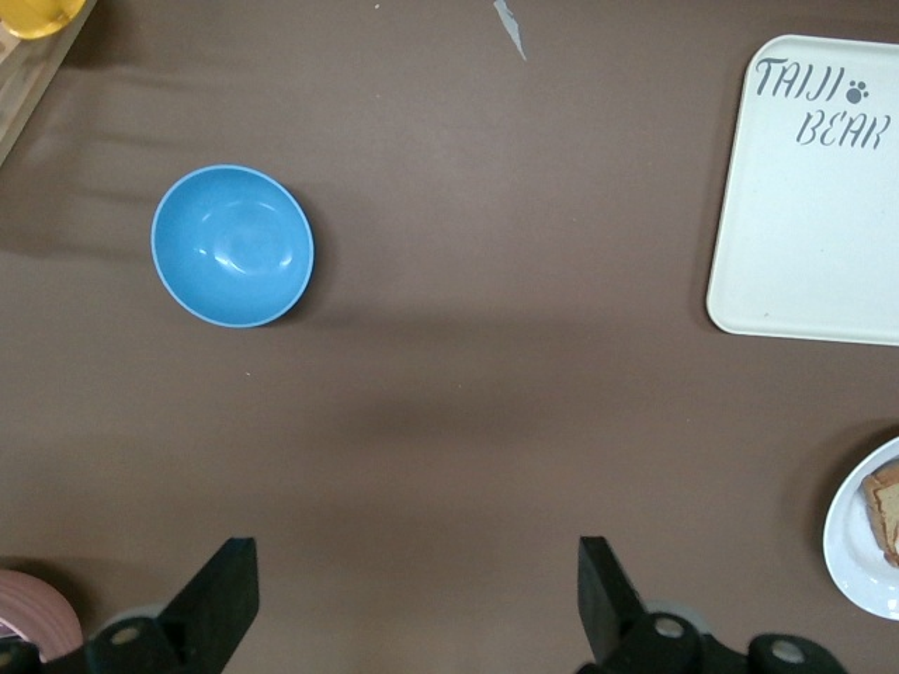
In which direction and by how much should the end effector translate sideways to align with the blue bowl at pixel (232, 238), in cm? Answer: 19.1 to the left
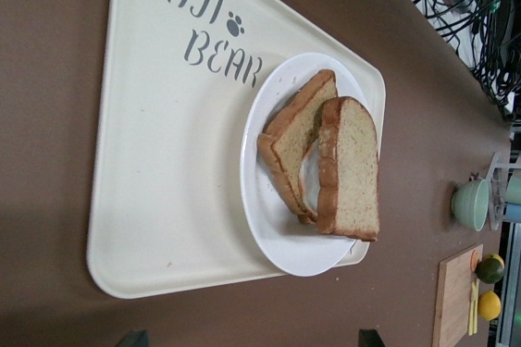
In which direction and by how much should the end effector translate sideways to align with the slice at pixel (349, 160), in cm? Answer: 7.9 to the right
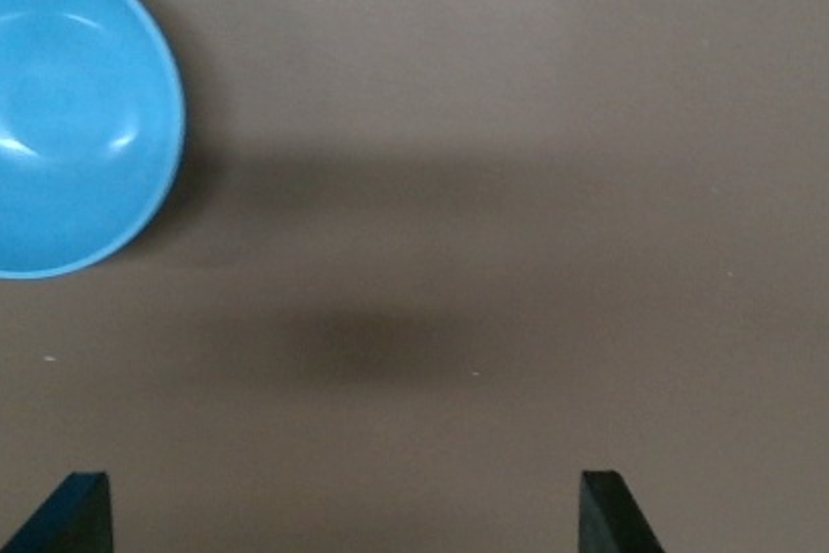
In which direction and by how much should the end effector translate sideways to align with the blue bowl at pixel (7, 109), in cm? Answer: 16.2 to the left
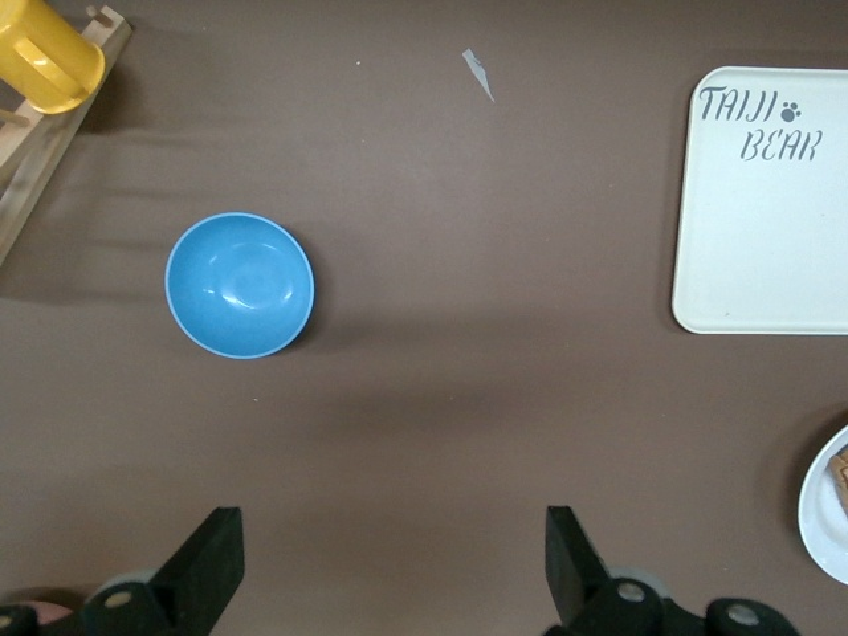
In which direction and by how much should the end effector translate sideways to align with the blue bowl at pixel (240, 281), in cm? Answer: 17.7 to the left
